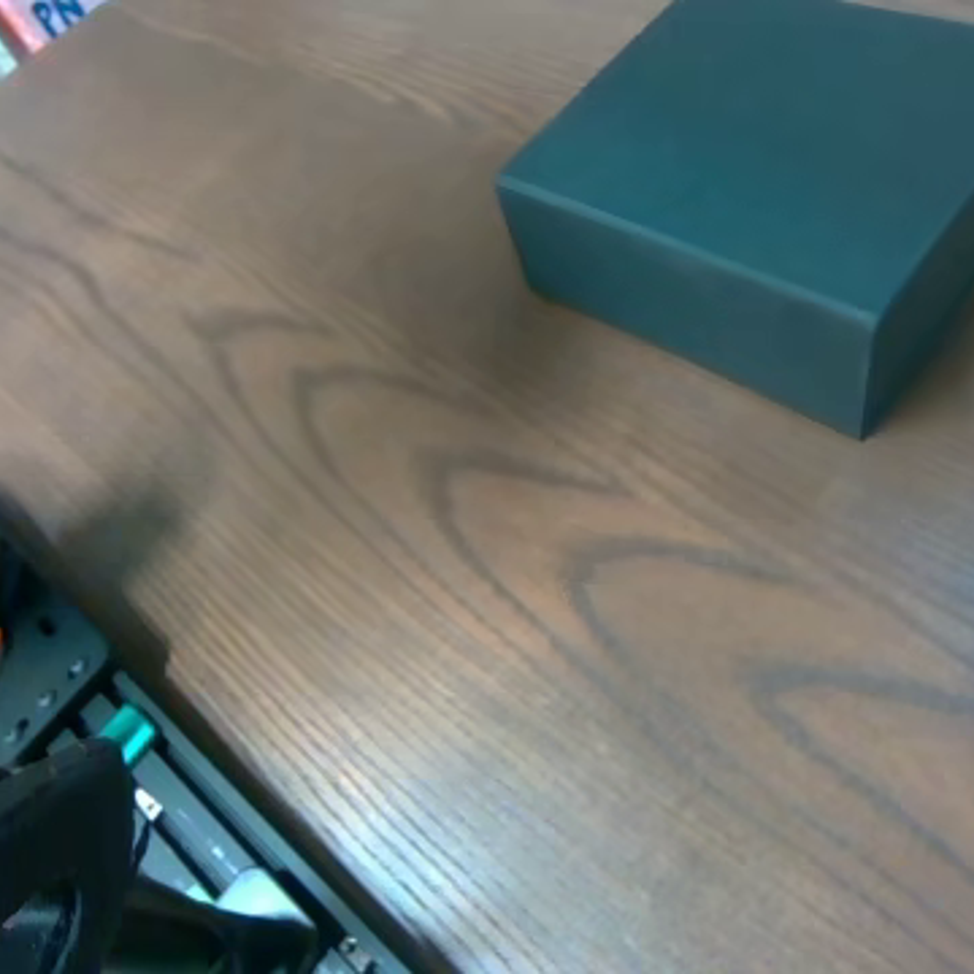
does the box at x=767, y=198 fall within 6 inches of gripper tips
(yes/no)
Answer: no
